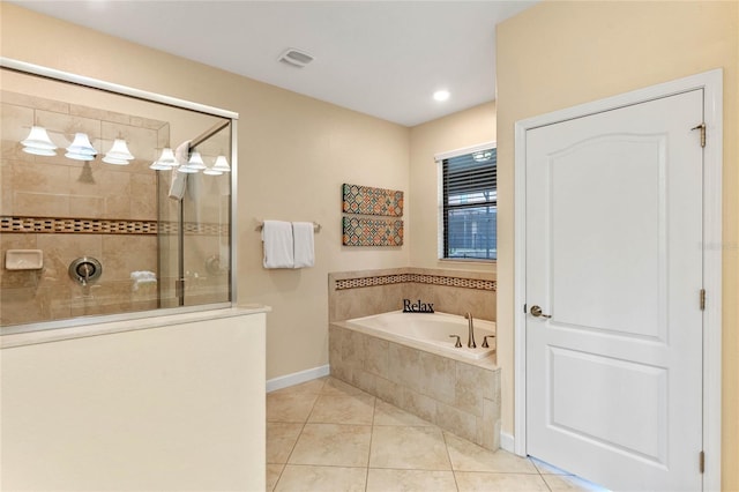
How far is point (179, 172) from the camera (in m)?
1.952
